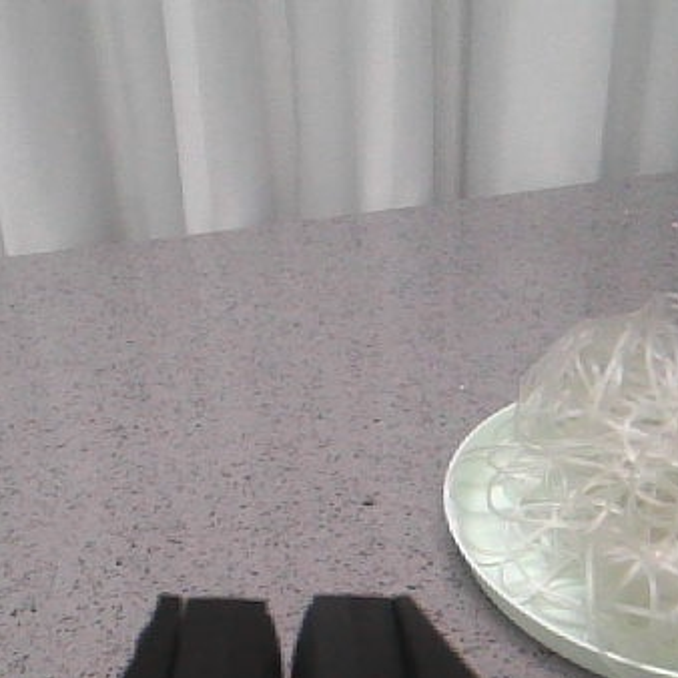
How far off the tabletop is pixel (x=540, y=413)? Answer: 4.4 cm.
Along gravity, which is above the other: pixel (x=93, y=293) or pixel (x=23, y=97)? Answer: Pixel (x=23, y=97).
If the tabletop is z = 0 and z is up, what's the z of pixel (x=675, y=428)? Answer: 6.9 cm.
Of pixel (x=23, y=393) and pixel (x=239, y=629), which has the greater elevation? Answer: Pixel (x=239, y=629).
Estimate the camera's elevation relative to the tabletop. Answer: 24.9 cm.
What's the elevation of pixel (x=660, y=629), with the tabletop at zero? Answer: 1.8 cm.
